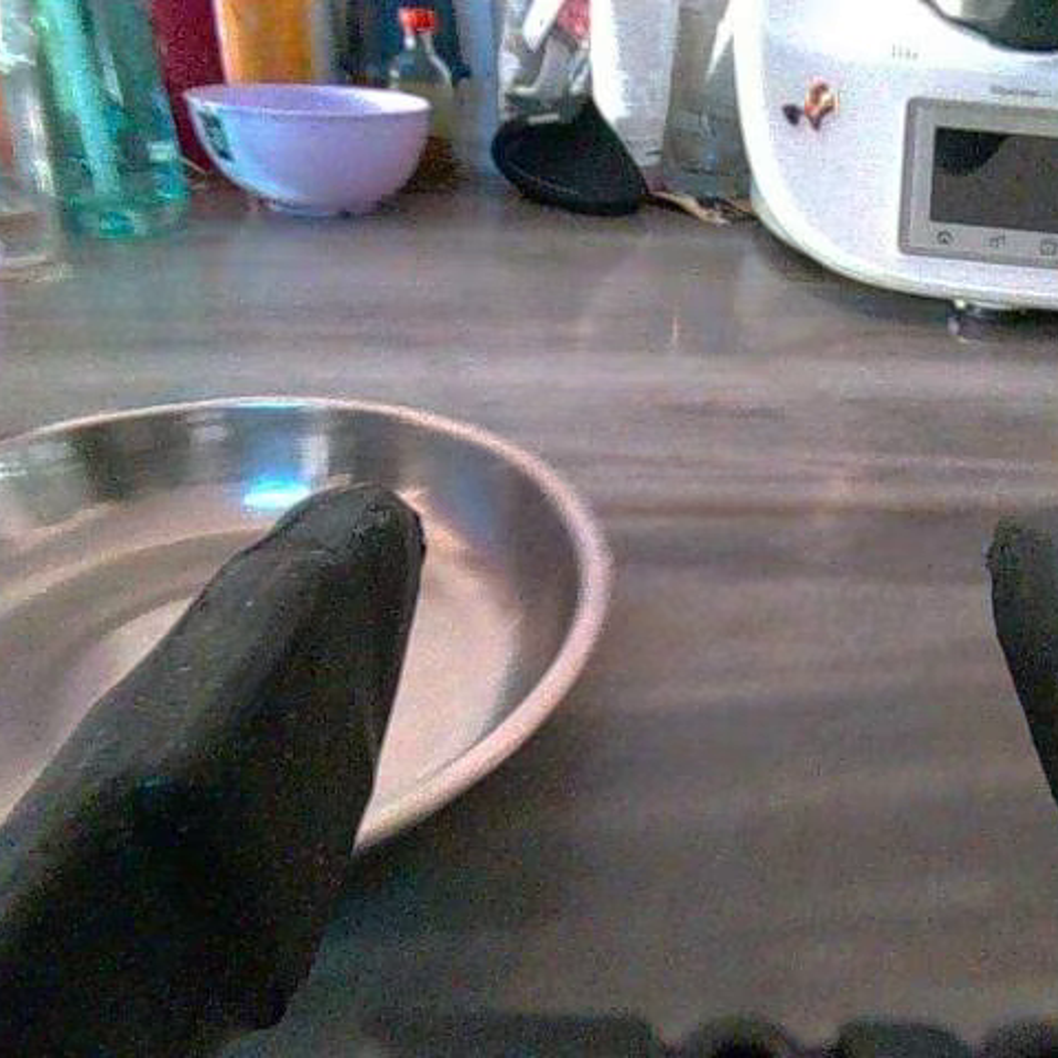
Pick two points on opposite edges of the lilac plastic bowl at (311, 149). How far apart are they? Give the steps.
Physical size ≈ 11.8 cm
Edge pixels: (208, 149), (422, 149)
Apparent size = 422 - 208 = 214 px
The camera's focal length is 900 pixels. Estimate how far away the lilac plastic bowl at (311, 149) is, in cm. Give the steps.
Depth = focal length * physical size / apparent size = 900 * 11.8 / 214 = 49.6 cm
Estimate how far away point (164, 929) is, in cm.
5.7
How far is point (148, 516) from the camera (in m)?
0.212
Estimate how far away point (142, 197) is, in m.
0.455
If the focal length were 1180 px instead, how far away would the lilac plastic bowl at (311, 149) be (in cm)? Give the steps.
Depth = focal length * physical size / apparent size = 1180 * 11.8 / 214 = 65.1 cm
